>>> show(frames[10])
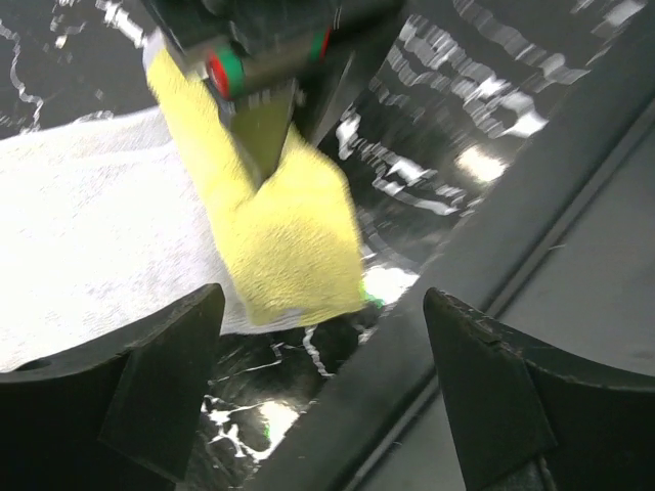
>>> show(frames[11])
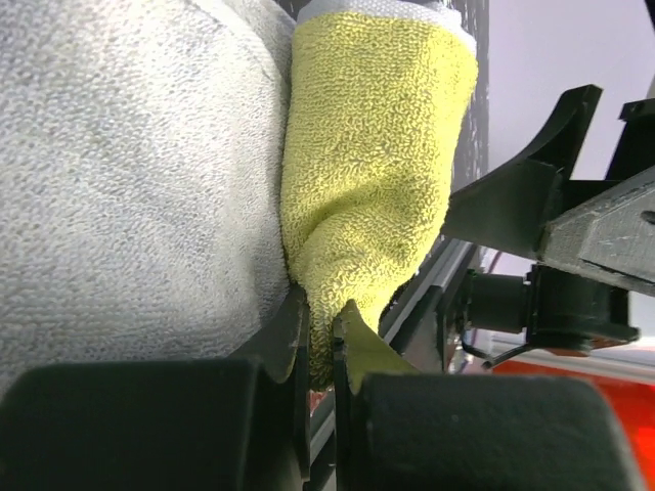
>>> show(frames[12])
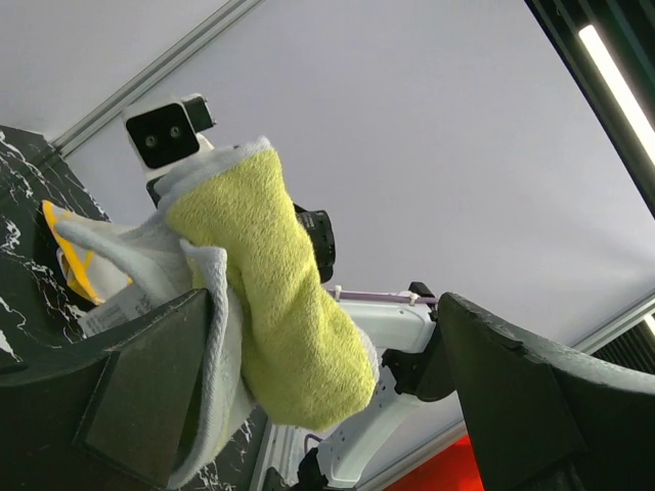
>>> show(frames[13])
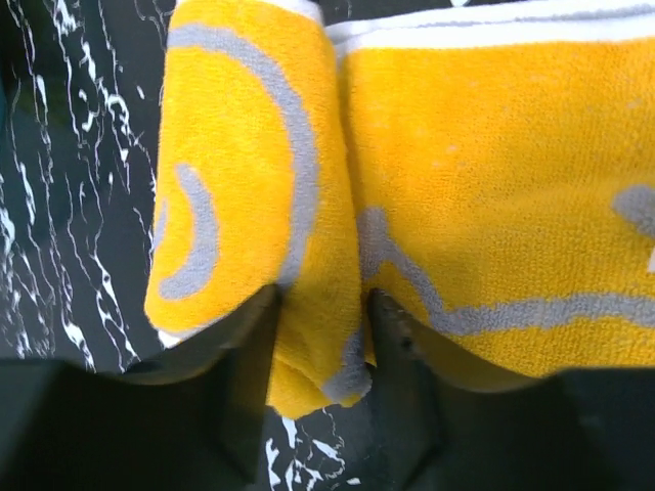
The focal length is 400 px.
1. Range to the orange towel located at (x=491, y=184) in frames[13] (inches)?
4.7
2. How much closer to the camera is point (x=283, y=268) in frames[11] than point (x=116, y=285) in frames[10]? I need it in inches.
2.6
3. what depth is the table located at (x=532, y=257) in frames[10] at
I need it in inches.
7.7
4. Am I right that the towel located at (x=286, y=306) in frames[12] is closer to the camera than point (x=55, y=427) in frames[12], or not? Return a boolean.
false
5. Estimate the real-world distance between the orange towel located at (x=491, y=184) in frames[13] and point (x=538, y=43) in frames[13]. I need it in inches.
1.7
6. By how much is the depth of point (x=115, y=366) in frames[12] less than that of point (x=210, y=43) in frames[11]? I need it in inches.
1.3
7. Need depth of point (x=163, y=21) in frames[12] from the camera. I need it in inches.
27.6
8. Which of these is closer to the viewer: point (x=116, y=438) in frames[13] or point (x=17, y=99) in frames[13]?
point (x=116, y=438) in frames[13]
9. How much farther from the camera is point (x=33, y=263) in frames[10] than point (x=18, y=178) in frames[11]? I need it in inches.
5.6
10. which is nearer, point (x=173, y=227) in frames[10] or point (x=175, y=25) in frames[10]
point (x=175, y=25) in frames[10]
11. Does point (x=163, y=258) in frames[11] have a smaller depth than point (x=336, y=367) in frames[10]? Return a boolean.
true
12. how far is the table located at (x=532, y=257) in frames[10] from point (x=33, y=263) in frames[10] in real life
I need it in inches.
10.5
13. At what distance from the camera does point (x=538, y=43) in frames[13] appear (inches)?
4.5
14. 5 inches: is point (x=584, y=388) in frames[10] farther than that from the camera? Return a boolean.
false
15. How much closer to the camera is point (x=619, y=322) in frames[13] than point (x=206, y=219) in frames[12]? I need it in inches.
2.3
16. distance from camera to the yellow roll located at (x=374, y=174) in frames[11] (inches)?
5.0
